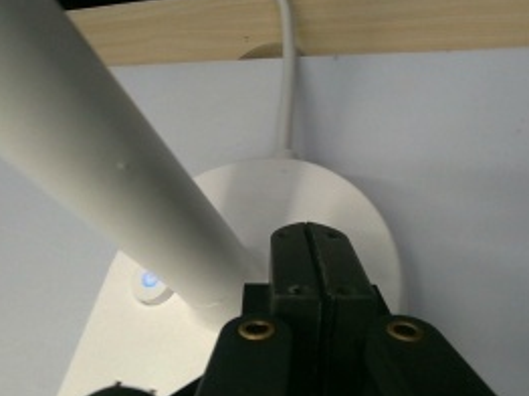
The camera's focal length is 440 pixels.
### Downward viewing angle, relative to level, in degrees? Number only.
52

